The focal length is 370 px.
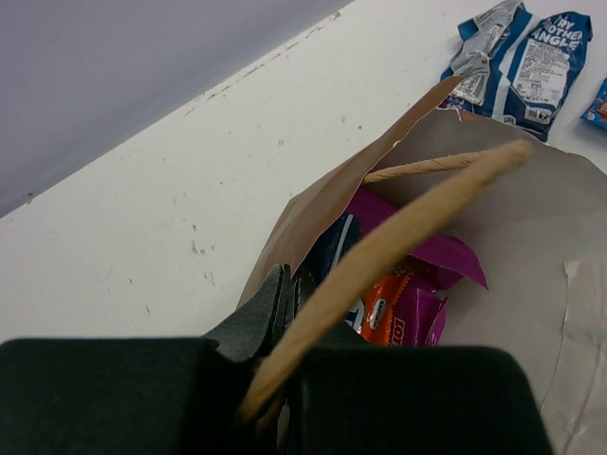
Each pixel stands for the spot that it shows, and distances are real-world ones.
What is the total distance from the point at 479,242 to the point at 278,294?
0.214m

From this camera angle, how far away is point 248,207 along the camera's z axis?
1.587 feet

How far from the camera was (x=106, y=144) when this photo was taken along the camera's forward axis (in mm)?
588

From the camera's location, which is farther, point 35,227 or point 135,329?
point 35,227

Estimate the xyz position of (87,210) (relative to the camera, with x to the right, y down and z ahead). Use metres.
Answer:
(-0.329, -0.029, 0.543)

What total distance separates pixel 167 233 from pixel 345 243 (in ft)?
1.199

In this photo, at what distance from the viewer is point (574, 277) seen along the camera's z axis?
0.231 m

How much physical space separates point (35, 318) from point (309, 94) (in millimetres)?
488

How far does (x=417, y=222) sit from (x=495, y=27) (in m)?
0.436

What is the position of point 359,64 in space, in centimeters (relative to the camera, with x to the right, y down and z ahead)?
(7.2, -23.8, 52.9)

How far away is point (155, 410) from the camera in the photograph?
0.106 ft

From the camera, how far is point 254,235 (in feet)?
1.533

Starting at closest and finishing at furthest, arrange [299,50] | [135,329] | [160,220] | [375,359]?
[375,359] → [135,329] → [160,220] → [299,50]

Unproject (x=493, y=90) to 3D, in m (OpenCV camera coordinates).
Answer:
(0.198, -0.151, 0.395)

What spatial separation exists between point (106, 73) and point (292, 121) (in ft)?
0.900

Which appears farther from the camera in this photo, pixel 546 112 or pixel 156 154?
pixel 156 154

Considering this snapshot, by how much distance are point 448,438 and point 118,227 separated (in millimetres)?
563

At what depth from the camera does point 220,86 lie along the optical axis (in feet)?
1.886

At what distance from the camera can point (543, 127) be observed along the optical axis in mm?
376

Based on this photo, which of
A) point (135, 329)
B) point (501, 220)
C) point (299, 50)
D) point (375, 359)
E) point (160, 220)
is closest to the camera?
point (375, 359)

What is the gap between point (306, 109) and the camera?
0.521 m

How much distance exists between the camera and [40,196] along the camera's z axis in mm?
574
